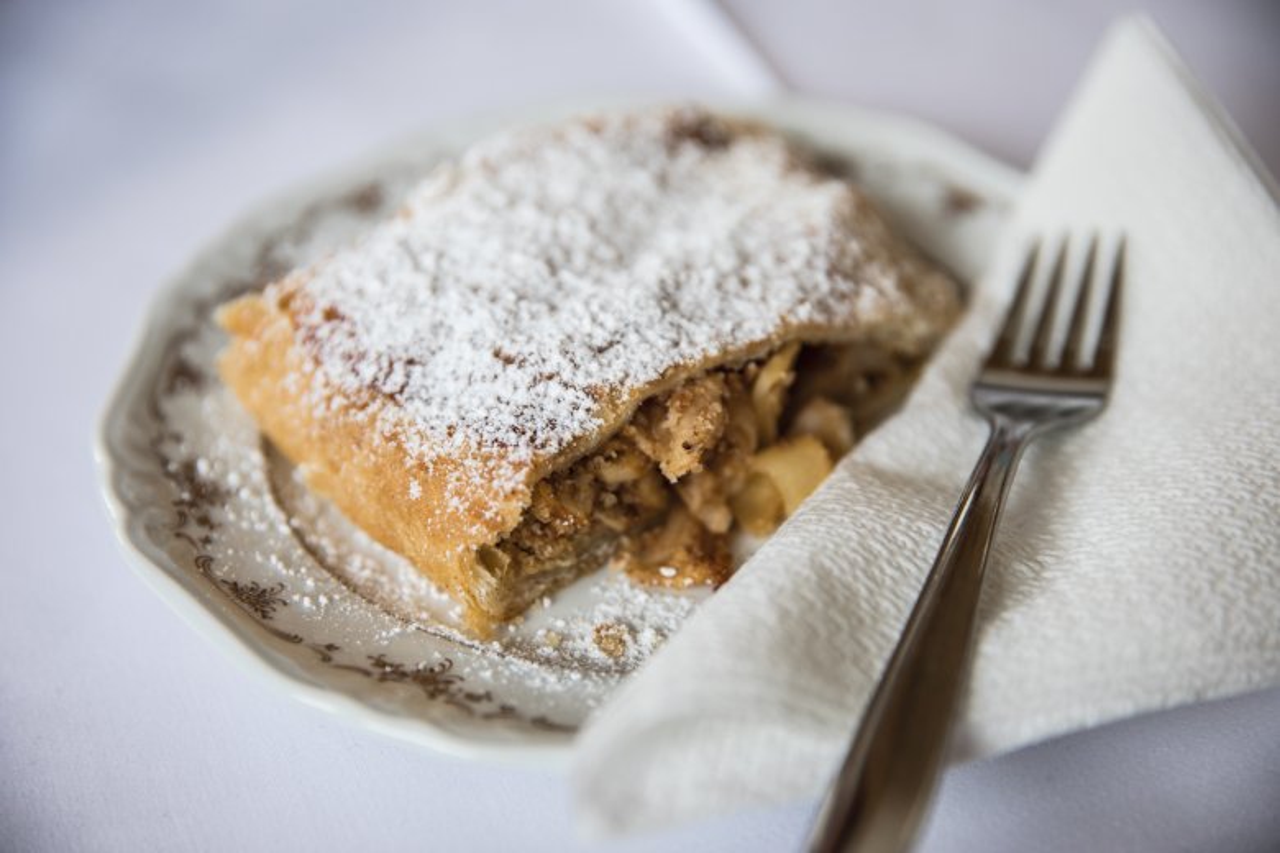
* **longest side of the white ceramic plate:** 16.8 centimeters
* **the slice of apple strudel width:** 8.6 centimeters
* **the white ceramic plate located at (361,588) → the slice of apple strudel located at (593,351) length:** 5.8 centimeters
